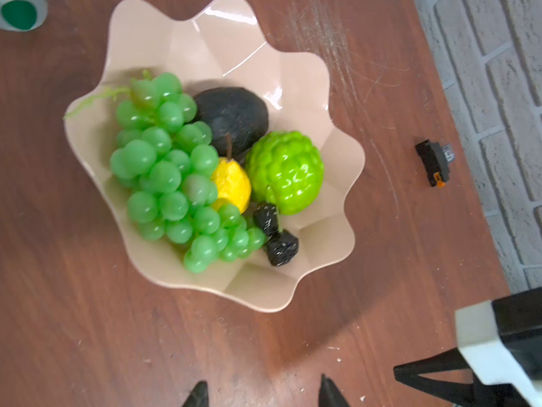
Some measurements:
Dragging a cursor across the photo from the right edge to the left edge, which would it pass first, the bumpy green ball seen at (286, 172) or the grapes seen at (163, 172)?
the bumpy green ball

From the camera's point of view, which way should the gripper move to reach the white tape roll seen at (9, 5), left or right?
left

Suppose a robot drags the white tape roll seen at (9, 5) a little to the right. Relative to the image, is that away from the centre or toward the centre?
toward the centre

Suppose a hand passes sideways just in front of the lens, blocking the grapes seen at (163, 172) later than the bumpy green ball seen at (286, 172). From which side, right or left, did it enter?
right

